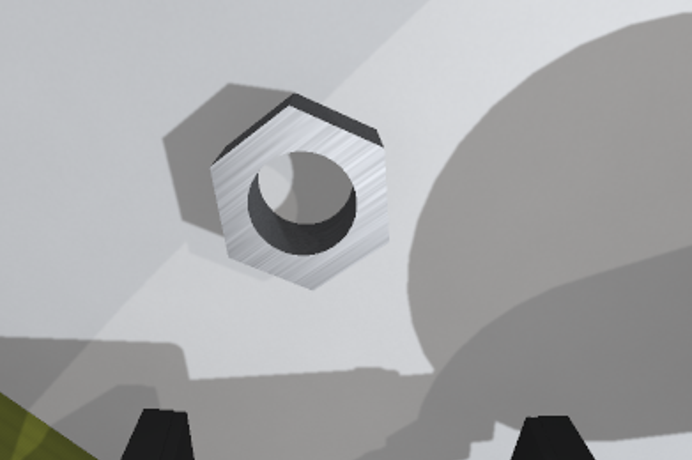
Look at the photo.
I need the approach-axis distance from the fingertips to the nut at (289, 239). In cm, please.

0.9 centimetres

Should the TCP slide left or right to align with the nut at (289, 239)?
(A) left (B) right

A

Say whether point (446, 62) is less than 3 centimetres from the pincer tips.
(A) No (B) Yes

A

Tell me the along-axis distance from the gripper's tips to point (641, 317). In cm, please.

1.3 centimetres

